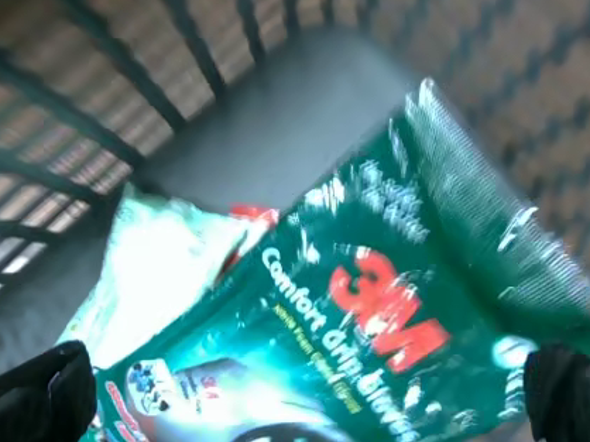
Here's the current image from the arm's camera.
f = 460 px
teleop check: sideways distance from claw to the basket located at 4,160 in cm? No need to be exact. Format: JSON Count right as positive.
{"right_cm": -14}
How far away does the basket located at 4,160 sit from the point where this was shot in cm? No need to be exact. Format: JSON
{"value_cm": 21}
